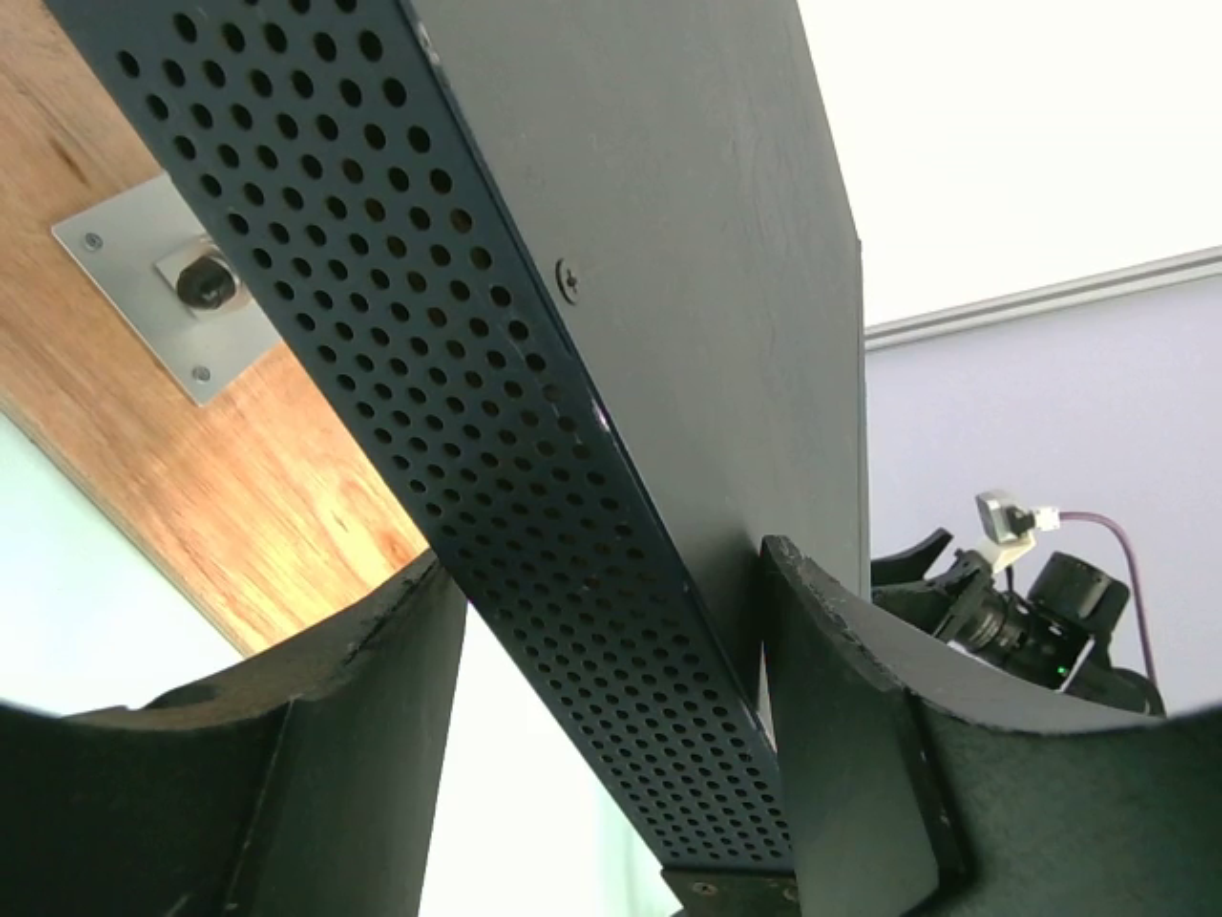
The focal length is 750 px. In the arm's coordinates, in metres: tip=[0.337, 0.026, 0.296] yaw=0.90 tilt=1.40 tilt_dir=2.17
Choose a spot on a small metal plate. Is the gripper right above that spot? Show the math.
Small metal plate: pixel (134, 230)
Going straight down, the gripper lands at: (608, 553)
Error right in the picture ≈ 0.014 m, after correcting for the viewing angle (in raw pixels, the point is left of the landing spot)
Error up in the picture ≈ 0.193 m
Picture right, in the arm's axes = (cos(yaw), sin(yaw)) = (cos(0.90), sin(0.90)) = (0.622, 0.783)
Picture up, in the arm's axes = (-sin(yaw), cos(yaw)) = (-0.783, 0.622)
Move = error right * picture right + error up * picture up = 0.014 * (0.622, 0.783) + 0.193 * (-0.783, 0.622) = (-0.142, 0.131) m
Goal = tip + move = (0.337, 0.026) + (-0.142, 0.131) = (0.195, 0.157) m
Length of the move = sqrt((-0.142)^2 + 0.131^2) = 0.193 m
Lined up (within 0.02 m)? 0.193 >= 0.02, so no
